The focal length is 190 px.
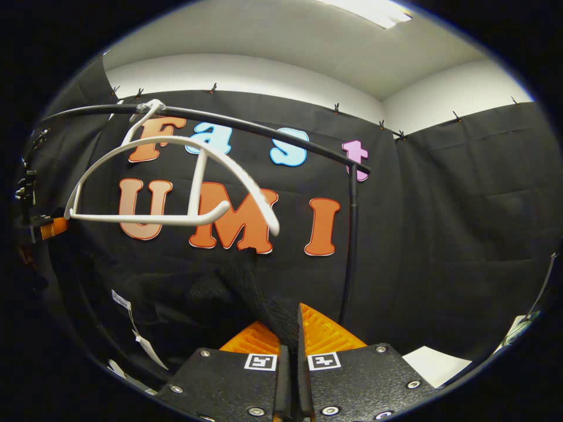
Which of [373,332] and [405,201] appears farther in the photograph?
[405,201]

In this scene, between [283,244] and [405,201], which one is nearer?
[283,244]

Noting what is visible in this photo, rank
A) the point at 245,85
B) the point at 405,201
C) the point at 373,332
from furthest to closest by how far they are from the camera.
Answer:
1. the point at 245,85
2. the point at 405,201
3. the point at 373,332

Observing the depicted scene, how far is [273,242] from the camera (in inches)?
32.23

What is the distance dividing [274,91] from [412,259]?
2020mm

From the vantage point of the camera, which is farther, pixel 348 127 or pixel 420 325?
pixel 348 127

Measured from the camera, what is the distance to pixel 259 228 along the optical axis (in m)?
0.81

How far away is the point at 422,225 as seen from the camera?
2.939 feet

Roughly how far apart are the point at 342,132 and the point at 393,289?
116.0 cm

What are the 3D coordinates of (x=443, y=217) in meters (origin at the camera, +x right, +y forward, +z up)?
(0.924, 0.773, -0.032)

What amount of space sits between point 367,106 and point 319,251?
2.16 metres

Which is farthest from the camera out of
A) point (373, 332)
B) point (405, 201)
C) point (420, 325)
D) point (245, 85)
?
point (245, 85)

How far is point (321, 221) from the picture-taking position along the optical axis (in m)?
0.91

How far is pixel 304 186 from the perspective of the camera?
3.078 feet

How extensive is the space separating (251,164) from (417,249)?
1.09m

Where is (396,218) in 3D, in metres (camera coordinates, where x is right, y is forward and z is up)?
(0.727, 1.026, -0.049)

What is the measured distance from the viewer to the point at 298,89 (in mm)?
1618

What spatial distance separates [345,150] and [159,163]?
1.03m

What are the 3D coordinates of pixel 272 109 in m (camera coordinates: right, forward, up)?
(-0.058, 0.964, 0.681)

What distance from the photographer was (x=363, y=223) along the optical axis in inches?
37.56

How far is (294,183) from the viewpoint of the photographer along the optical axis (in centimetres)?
93.1

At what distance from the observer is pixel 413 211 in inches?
38.47

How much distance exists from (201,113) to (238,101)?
92.1 cm
